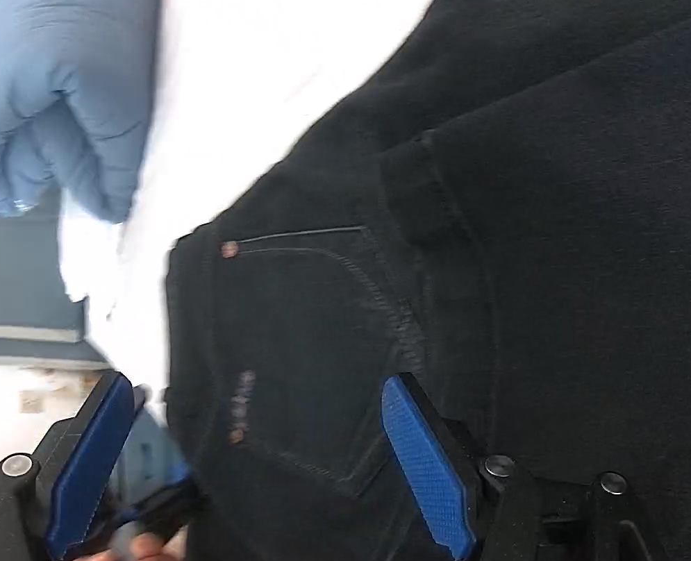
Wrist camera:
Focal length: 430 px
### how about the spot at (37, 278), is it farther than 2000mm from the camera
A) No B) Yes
A

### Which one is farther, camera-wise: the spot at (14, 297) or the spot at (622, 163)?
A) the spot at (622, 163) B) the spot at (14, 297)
B

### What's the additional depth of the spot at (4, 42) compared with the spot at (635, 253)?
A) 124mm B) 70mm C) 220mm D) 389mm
D

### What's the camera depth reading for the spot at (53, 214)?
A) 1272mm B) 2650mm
A

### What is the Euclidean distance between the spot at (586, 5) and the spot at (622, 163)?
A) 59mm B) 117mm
A

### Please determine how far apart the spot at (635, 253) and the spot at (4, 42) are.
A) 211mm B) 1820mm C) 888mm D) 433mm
C

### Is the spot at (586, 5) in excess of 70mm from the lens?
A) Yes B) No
A

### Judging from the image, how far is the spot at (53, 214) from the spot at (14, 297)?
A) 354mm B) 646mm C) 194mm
A

